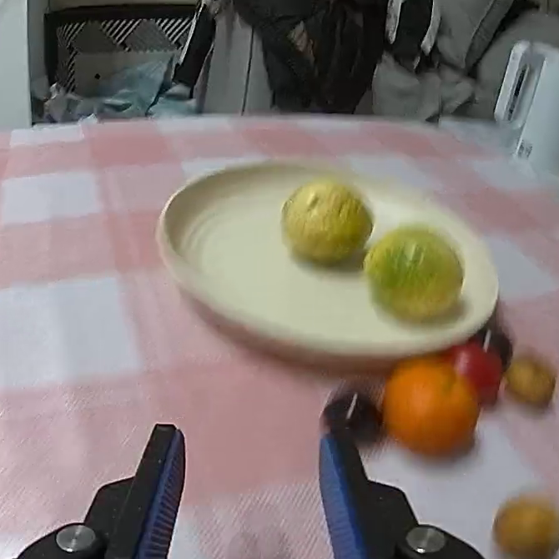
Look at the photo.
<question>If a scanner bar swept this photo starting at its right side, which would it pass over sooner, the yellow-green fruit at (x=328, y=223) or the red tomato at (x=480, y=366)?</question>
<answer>The red tomato</answer>
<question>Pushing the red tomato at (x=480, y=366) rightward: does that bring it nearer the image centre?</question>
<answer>No</answer>
